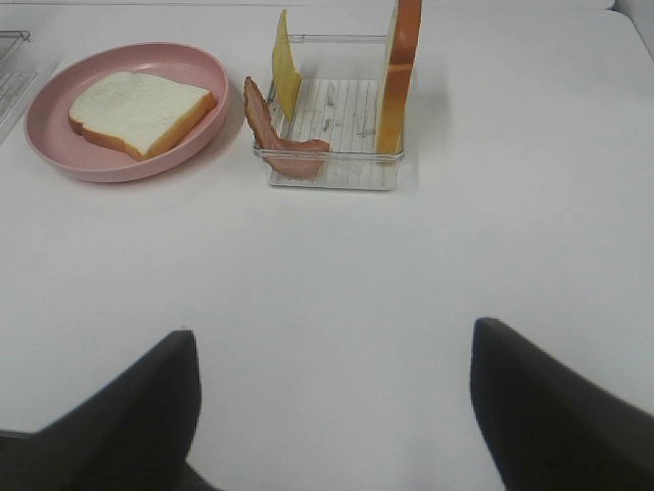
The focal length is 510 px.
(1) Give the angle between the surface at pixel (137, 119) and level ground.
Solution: Around 1°.
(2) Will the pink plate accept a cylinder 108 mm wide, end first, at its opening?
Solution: Yes.
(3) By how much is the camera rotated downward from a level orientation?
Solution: Around 53°.
